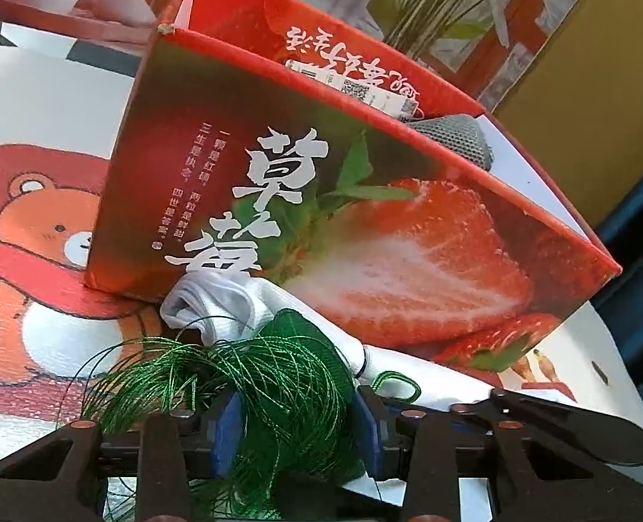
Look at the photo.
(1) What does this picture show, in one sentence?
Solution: A black gripper is positioned around a bundle of green strands in front of white fabric and an open strawberry-printed box, on a surface decorated with a cartoon bear.
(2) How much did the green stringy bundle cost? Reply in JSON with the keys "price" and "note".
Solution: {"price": null, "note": "The photo doesn't show what it cost, so I can't tell."}
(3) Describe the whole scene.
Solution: A black two-fingered gripper is at a bundle of green strands, with white cloth lying just behind it. Beyond that is an open red cardboard box printed with strawberries and white Chinese characters, with something grey and textured inside. The surface underneath has a cartoon bear on it at the left.
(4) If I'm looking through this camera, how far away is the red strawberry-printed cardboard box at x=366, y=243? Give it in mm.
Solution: 200 millimeters
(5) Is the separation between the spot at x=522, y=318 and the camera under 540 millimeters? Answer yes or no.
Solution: yes
